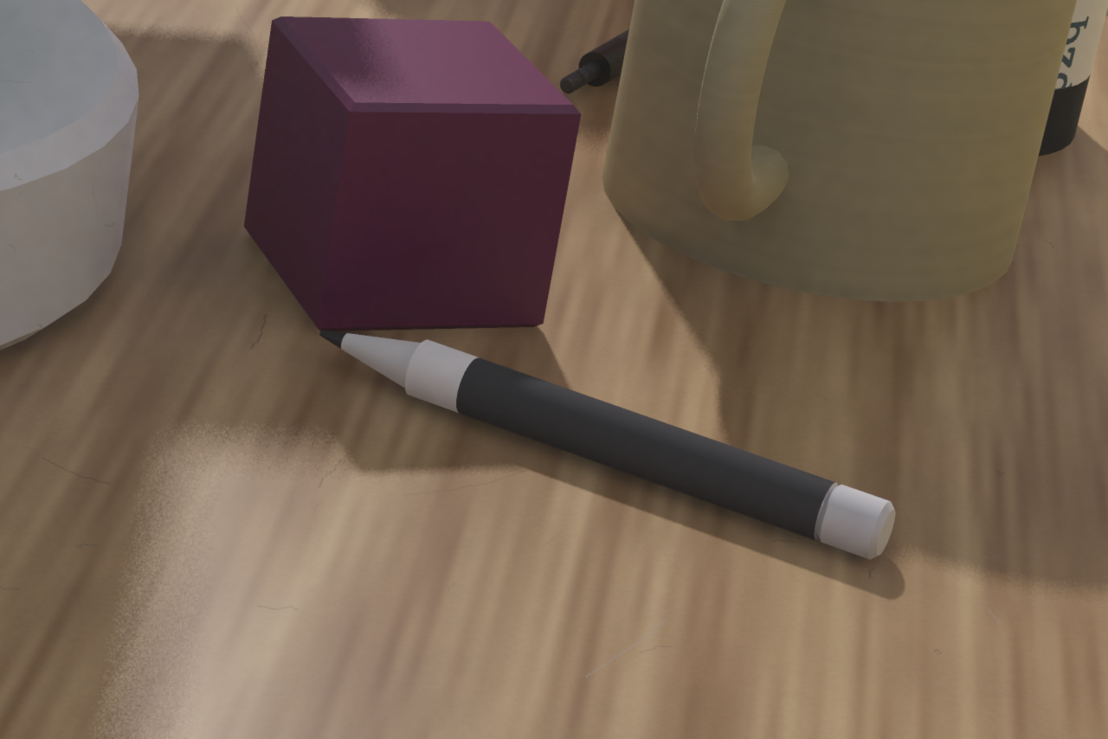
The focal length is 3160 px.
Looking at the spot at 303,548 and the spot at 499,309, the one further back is the spot at 499,309.
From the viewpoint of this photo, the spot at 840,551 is forty-nine centimetres away.
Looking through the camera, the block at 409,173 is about fifty-two centimetres away.
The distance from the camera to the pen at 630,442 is forty-nine centimetres.
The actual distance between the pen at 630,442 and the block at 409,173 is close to six centimetres.
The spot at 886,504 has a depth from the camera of forty-eight centimetres.
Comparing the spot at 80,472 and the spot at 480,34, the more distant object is the spot at 480,34.
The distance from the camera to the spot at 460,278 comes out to fifty-three centimetres.
